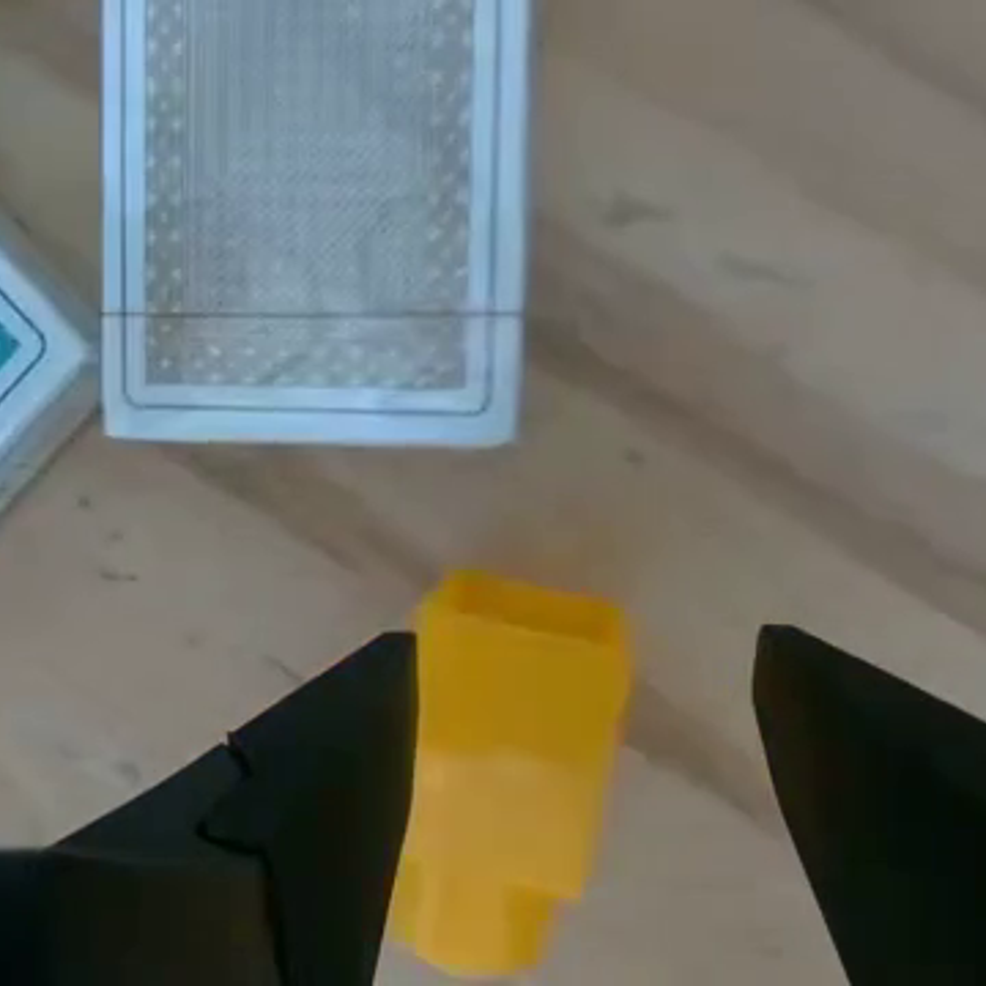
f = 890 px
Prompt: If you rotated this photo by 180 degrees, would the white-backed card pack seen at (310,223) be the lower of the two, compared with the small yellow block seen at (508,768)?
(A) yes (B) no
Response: A

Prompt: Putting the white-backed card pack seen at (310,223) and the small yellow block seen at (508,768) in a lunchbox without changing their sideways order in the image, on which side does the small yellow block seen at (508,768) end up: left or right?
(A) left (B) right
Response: B

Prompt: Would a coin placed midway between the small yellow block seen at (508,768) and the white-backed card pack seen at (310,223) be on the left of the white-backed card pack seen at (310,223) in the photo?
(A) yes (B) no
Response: B

